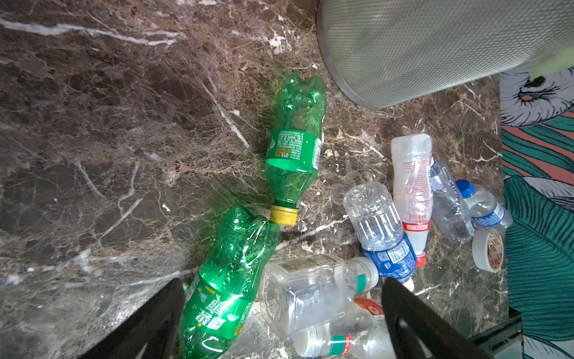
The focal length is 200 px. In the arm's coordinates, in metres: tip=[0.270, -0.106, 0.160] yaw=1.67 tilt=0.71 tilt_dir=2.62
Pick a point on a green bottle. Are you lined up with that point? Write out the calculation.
Green bottle: pixel (222, 292)
Spot straight below the gripper: (229, 243)
Gap right in the picture: about -0.008 m
Gap up in the picture: about -0.036 m
Picture right, in the arm's axes = (cos(yaw), sin(yaw)) = (cos(1.67), sin(1.67)) = (-0.099, 0.995)
Picture up, in the arm's axes = (-sin(yaw), cos(yaw)) = (-0.995, -0.099)
Move = gap right * picture right + gap up * picture up = -0.008 * (-0.099, 0.995) + (-0.036) * (-0.995, -0.099) = (0.037, -0.004) m
Target = tip + move = (0.270, -0.106) + (0.037, -0.004) = (0.307, -0.110) m
Length of the move = sqrt(0.037^2 + (-0.004)^2) = 0.037 m
Lined up (within 0.02 m)? 0.037 >= 0.02, so no
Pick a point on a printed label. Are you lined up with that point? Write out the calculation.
Printed label: pixel (214, 310)
Spot straight below the gripper: (229, 243)
Gap right in the picture: about -0.013 m
Gap up in the picture: about -0.050 m
Picture right, in the arm's axes = (cos(yaw), sin(yaw)) = (cos(1.67), sin(1.67)) = (-0.099, 0.995)
Picture up, in the arm's axes = (-sin(yaw), cos(yaw)) = (-0.995, -0.099)
Move = gap right * picture right + gap up * picture up = -0.013 * (-0.099, 0.995) + (-0.050) * (-0.995, -0.099) = (0.051, -0.008) m
Target = tip + move = (0.270, -0.106) + (0.051, -0.008) = (0.321, -0.114) m
Length of the move = sqrt(0.051^2 + (-0.008)^2) = 0.052 m
Lined up (within 0.02 m)? 0.052 >= 0.02, so no
